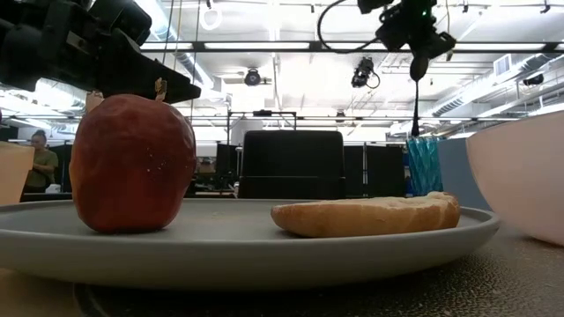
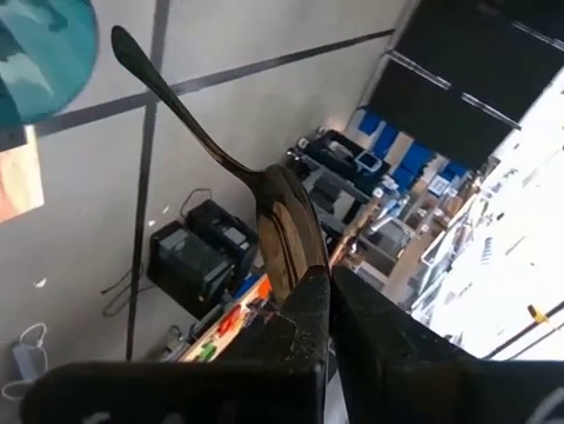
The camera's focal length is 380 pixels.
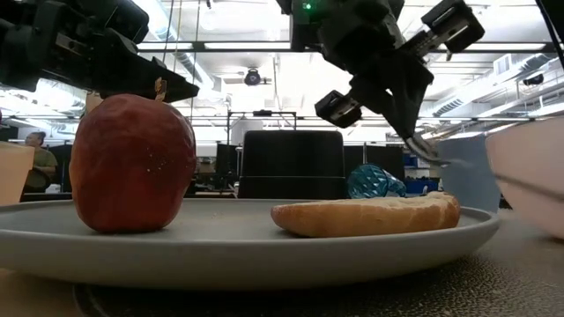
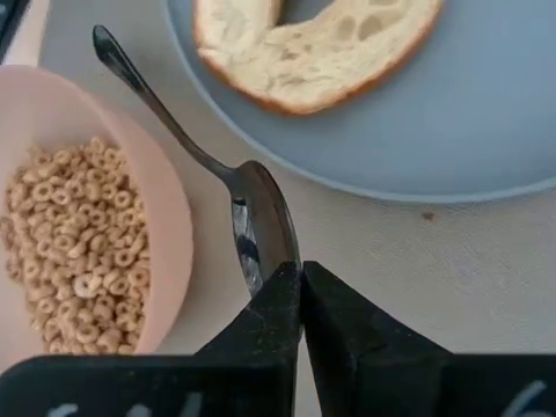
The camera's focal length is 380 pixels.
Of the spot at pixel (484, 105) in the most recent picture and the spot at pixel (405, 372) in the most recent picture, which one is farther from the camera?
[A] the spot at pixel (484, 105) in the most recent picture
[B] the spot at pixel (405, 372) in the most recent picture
A
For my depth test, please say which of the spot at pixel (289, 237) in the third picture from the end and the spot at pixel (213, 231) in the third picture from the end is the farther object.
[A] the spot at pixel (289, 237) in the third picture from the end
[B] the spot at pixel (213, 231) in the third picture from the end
B
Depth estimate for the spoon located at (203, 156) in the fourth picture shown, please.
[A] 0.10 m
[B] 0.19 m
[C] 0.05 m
B
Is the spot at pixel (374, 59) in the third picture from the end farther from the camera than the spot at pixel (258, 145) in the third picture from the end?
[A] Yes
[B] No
A
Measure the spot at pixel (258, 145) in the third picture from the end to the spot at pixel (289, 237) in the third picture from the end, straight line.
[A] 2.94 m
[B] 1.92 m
A
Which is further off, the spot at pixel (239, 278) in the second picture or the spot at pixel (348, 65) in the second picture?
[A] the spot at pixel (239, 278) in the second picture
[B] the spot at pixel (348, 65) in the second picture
B
